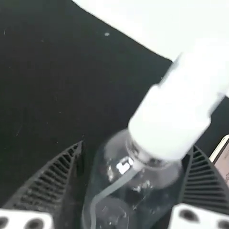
Along the optical axis, the surface at column 14, row 19 is offset behind the surface at column 42, row 196 by 0.202m.
From where the picture was taken, the surface at column 112, row 91 is about 0.243m away.
Going straight from the surface at column 96, row 26 to the surface at column 14, row 19 covers 0.115m.
Relative to the camera, the surface at column 141, row 95 sits at a depth of 0.251m.
How much farther the surface at column 69, row 42 is than the surface at column 69, row 168 from the camera: 0.182m.
Looking through the camera, the surface at column 96, row 26 is about 0.324m away.
